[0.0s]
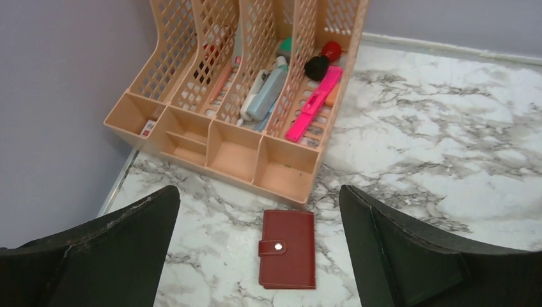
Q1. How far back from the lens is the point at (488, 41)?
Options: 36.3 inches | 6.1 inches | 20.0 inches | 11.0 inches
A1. 20.0 inches

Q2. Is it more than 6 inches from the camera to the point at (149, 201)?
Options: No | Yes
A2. No

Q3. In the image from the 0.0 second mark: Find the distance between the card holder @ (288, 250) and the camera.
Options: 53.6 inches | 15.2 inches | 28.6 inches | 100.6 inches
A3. 15.2 inches

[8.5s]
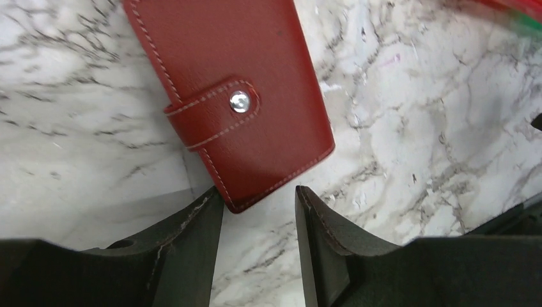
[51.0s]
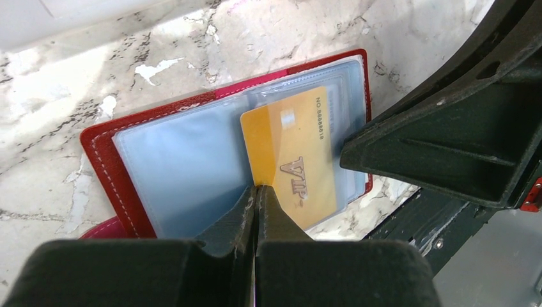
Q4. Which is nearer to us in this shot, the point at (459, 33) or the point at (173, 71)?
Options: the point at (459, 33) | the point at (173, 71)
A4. the point at (173, 71)

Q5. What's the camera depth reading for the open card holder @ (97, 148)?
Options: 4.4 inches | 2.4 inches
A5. 4.4 inches

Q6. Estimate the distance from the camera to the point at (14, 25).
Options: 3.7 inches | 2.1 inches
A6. 3.7 inches

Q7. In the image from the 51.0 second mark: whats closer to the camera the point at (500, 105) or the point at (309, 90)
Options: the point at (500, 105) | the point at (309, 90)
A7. the point at (500, 105)

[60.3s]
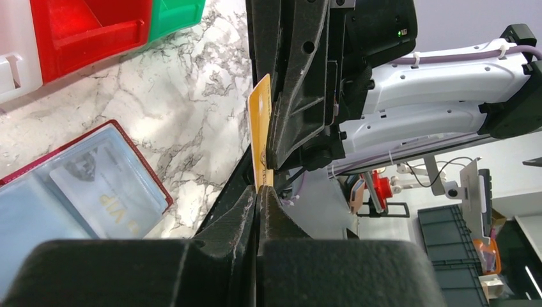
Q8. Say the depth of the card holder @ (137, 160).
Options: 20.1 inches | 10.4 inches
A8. 10.4 inches

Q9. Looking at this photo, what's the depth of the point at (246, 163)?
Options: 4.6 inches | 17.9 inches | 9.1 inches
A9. 17.9 inches

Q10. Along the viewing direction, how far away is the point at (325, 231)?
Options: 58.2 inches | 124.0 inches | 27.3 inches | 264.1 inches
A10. 27.3 inches

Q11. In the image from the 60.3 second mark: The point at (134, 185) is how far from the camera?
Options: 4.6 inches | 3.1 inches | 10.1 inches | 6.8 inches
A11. 10.1 inches

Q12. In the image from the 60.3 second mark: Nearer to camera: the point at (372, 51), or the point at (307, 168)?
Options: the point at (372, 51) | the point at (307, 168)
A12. the point at (372, 51)

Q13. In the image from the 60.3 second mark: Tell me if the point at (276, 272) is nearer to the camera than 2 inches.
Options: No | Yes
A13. Yes

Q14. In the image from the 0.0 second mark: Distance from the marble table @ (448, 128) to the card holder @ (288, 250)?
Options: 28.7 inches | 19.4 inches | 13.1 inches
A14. 13.1 inches

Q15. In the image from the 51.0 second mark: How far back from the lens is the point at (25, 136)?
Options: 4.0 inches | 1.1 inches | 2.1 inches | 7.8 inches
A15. 4.0 inches

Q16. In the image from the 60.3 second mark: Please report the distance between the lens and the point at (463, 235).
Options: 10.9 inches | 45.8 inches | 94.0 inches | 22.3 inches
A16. 94.0 inches

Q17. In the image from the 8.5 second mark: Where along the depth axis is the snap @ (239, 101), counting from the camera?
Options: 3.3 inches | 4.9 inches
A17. 4.9 inches

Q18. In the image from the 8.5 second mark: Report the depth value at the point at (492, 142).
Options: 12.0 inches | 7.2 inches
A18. 12.0 inches

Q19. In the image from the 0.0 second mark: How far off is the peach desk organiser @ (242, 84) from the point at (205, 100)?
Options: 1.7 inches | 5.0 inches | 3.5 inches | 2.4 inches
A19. 3.5 inches

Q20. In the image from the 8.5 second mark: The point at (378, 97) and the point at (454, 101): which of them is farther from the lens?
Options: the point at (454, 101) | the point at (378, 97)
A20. the point at (454, 101)

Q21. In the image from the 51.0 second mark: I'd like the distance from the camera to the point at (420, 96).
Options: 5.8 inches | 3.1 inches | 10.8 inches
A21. 5.8 inches

